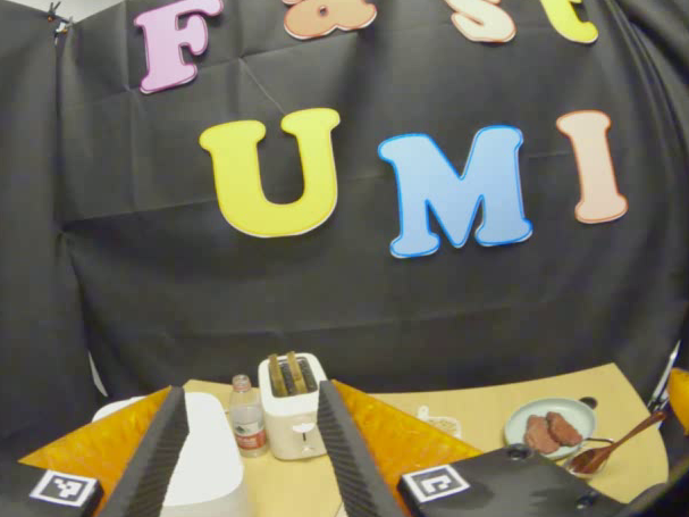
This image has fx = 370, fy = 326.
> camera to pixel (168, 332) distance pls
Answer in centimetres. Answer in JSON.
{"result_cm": 97}
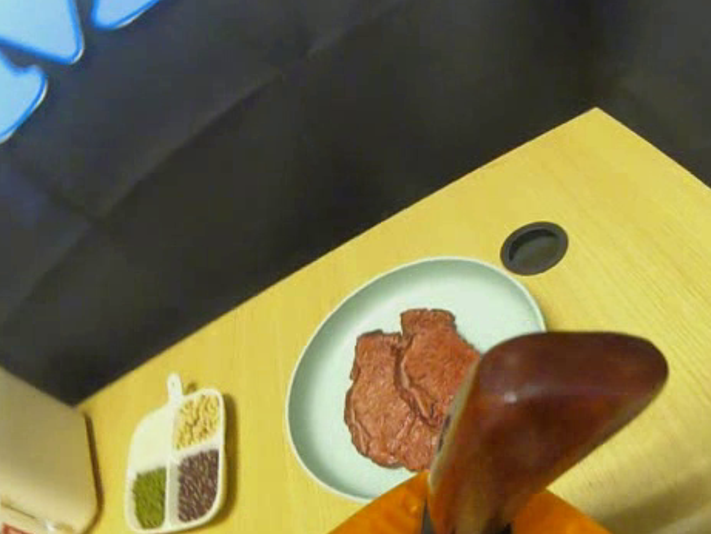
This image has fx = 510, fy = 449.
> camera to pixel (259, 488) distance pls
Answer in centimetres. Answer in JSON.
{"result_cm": 34}
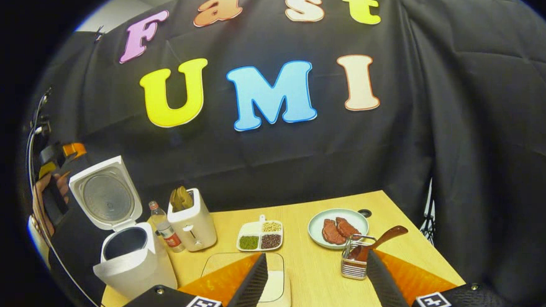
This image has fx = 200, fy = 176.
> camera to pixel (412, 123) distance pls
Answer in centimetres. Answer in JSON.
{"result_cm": 74}
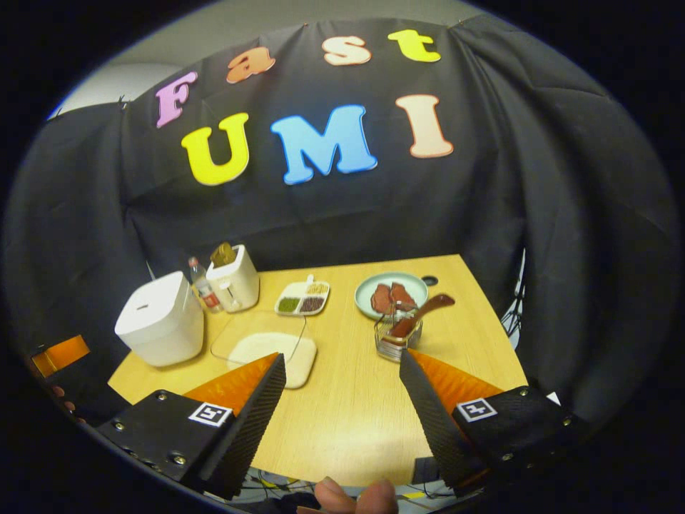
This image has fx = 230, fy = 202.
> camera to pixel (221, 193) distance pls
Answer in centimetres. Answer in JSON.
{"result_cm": 78}
